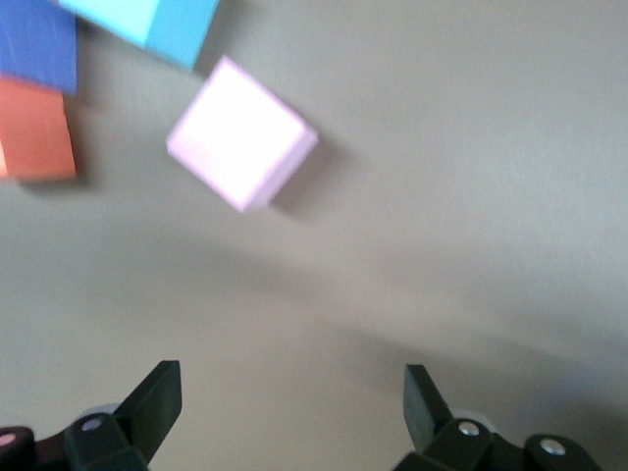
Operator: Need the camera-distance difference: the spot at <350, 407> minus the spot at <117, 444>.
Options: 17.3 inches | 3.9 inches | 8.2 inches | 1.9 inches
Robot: 8.2 inches
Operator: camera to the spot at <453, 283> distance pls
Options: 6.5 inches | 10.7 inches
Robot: 10.7 inches
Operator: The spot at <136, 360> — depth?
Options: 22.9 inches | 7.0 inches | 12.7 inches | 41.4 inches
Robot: 12.7 inches
